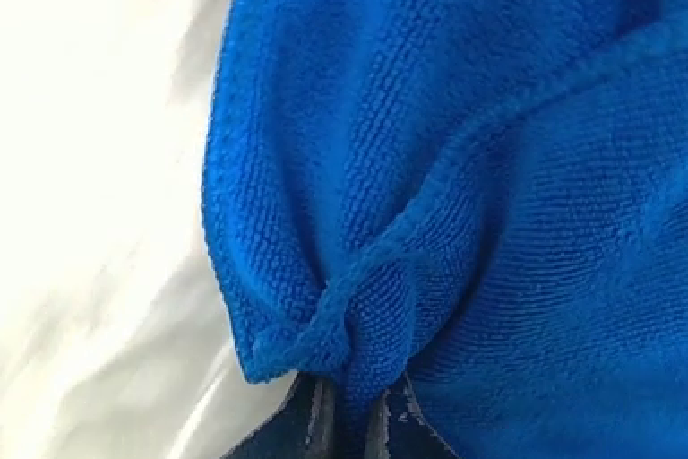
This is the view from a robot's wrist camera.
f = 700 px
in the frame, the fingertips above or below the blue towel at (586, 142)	below
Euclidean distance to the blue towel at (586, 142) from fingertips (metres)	0.065
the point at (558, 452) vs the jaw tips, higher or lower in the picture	lower
